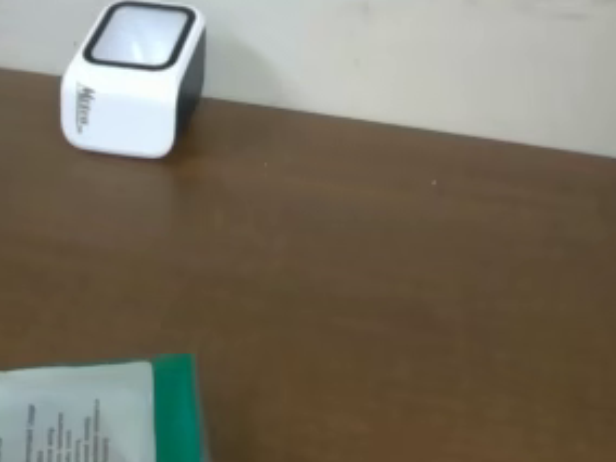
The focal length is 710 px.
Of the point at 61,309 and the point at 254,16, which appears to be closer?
the point at 61,309

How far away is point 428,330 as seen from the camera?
39.4 cm

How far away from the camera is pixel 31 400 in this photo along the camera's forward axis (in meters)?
0.283

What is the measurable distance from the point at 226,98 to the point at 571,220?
0.322 metres

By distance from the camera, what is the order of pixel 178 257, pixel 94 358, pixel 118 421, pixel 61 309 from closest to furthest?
pixel 118 421, pixel 94 358, pixel 61 309, pixel 178 257

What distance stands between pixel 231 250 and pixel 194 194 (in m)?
0.074

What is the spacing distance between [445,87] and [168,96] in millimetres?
241

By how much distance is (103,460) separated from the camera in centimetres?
27.1

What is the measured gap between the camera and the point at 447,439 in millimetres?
330

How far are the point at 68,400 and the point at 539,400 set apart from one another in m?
0.222

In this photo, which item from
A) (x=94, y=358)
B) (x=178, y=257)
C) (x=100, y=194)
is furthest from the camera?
(x=100, y=194)

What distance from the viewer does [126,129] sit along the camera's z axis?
525 millimetres

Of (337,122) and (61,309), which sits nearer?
(61,309)

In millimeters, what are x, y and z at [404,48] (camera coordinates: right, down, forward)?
(82, -156, 593)

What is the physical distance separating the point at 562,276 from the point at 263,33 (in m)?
0.328

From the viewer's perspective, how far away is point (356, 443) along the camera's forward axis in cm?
32.3

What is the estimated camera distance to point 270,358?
36.5cm

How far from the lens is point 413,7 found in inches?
22.62

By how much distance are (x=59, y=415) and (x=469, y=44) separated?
0.442m

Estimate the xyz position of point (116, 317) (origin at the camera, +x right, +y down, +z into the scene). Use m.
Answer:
(-0.104, 0.046, 0.381)

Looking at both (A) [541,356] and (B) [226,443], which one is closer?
(B) [226,443]

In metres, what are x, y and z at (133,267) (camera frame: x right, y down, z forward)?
(-0.104, 0.022, 0.420)

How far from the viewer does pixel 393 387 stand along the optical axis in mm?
356
